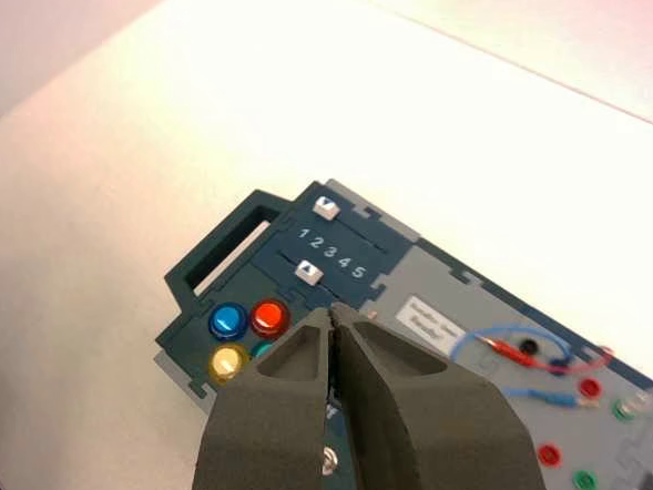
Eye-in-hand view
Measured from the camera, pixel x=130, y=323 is 47.3 centimetres away.
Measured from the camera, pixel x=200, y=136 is 58.6 centimetres away.
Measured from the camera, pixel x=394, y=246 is 39.7 centimetres away.
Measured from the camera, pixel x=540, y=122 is 55.7 centimetres away.
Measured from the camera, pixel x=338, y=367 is 12.5 centimetres away.
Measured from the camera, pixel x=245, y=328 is 36.9 centimetres away.
